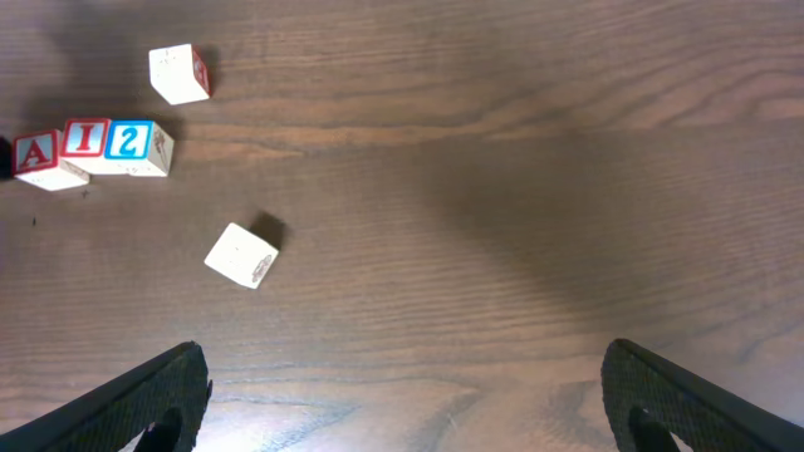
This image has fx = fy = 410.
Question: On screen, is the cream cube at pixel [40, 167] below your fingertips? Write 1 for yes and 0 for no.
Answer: 0

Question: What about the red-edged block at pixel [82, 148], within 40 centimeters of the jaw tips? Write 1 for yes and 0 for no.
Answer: 1

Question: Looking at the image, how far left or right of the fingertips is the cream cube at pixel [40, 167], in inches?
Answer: left 9.4 inches

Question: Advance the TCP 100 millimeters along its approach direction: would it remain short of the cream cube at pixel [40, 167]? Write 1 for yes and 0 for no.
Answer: 1

